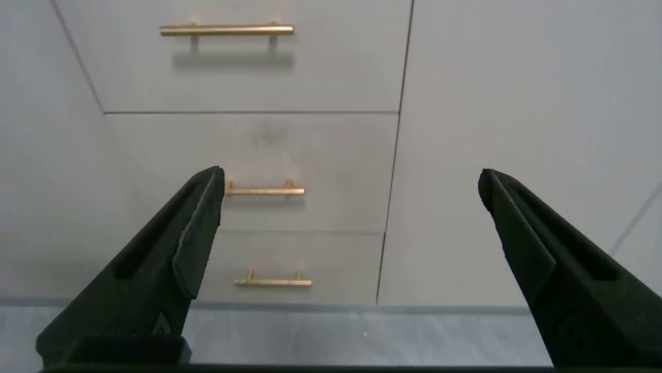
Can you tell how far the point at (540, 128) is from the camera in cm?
Around 50.0 cm.
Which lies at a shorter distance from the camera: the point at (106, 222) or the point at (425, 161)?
The point at (425, 161).
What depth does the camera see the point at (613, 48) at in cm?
Around 42.9 cm.
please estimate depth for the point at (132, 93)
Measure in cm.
Around 46.1 cm.
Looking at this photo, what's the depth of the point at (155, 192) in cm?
Around 57.8 cm.
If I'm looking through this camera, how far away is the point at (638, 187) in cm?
Around 57.2 cm.
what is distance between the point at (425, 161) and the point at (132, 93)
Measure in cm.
Around 43.7 cm.
